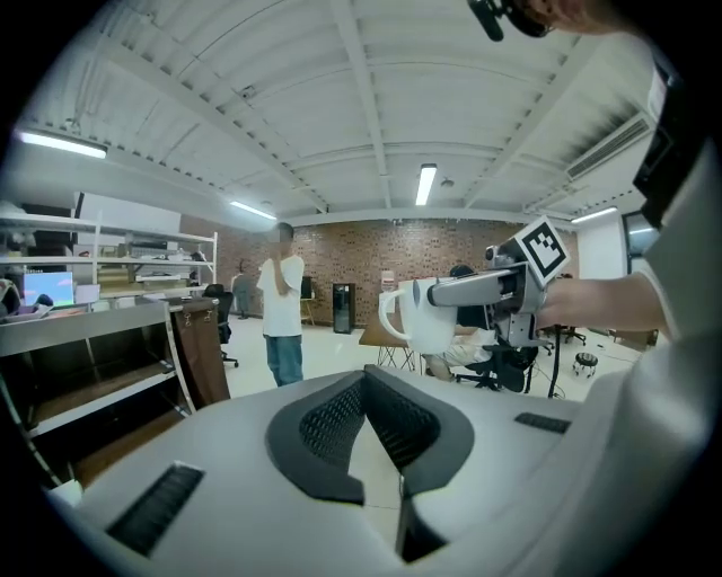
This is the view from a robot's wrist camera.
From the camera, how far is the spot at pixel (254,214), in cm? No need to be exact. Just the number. 386
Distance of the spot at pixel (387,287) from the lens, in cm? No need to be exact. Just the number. 357
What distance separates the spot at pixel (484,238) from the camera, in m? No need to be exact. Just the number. 3.14
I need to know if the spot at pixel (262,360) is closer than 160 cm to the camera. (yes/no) no
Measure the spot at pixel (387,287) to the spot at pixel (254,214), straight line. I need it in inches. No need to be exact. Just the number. 154
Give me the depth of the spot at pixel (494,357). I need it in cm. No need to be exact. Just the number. 117
